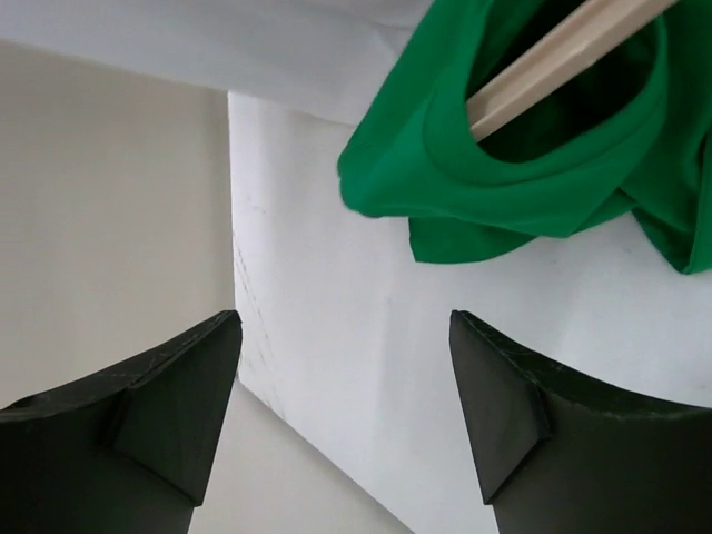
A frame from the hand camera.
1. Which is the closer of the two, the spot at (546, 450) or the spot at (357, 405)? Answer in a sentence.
The spot at (546, 450) sits closer.
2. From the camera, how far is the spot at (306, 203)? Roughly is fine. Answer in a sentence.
That's 482 mm.
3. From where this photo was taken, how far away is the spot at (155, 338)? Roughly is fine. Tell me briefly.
Maybe 619 mm.
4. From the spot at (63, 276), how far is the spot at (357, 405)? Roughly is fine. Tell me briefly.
Somewhere around 383 mm.
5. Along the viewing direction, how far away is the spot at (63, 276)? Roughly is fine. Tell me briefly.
518 mm.
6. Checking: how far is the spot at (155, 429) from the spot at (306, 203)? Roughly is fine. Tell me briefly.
About 407 mm, straight-line.
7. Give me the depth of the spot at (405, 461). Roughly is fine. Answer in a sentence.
The camera is 449 mm from the spot at (405, 461).
